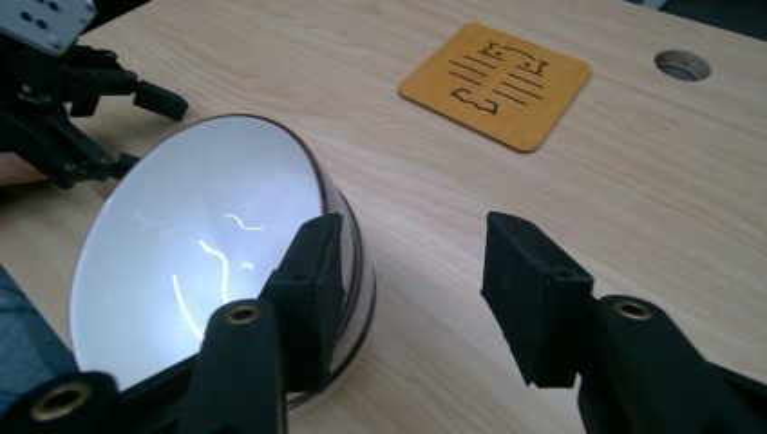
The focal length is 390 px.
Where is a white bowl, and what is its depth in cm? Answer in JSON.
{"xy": [207, 210], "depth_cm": 19.1}
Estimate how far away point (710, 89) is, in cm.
36.3
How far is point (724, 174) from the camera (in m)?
0.308
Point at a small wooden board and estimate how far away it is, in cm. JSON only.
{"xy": [494, 80], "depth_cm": 37.3}
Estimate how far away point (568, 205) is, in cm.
29.7
